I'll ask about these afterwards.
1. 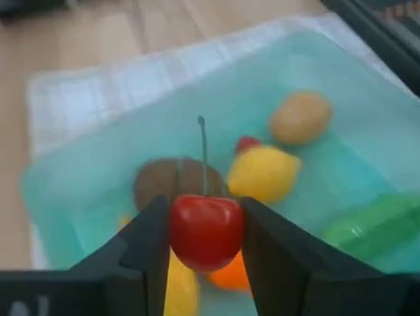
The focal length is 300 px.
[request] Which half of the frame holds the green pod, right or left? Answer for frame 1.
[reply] Right.
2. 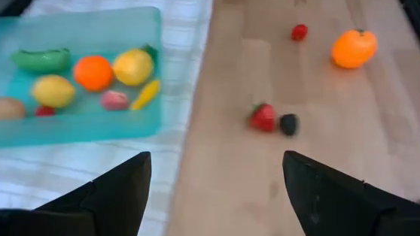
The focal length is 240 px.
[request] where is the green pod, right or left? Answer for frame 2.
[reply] Left.
